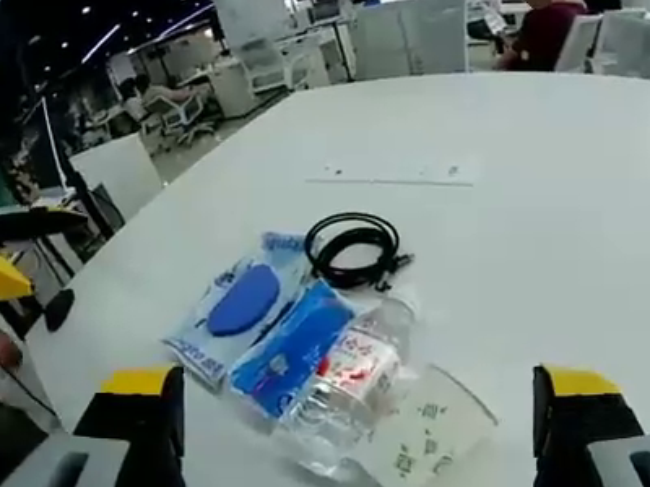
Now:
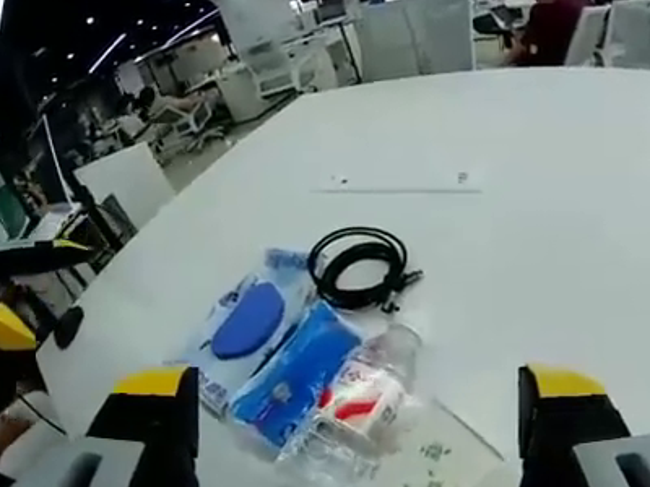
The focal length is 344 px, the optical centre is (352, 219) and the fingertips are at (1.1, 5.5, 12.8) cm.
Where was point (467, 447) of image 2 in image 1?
[461, 404]
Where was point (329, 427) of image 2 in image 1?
[326, 394]
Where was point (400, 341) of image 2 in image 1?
[394, 317]
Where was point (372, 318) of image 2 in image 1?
[366, 296]
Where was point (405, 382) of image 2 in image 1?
[400, 352]
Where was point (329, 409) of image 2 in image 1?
[326, 376]
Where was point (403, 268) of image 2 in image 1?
[396, 251]
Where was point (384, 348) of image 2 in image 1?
[379, 320]
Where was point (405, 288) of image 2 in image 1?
[397, 269]
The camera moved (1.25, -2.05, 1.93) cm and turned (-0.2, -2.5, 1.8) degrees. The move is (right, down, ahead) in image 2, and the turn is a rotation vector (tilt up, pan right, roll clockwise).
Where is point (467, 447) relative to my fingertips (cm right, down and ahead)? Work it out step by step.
Same point in image 1: (461, 404)
Lens distortion: too large to triangulate
Depth ≈ 16.3 cm
Right of the camera ≈ 6.8 cm
Down from the camera ≈ 13.6 cm
Offset = (right, down, depth) - fingertips = (6.8, 13.6, 16.3) - (1.1, 5.5, 12.8) = (5.7, 8.1, 3.5) cm
Between the fingers? no
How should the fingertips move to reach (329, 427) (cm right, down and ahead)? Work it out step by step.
Same point in image 1: (326, 394)
Lens distortion: too large to triangulate
Depth ≈ 21.5 cm
Right of the camera ≈ -1.7 cm
Down from the camera ≈ 15.1 cm
Offset = (right, down, depth) - fingertips = (-1.7, 15.1, 21.5) - (1.1, 5.5, 12.8) = (-2.8, 9.6, 8.7) cm
Between the fingers? no
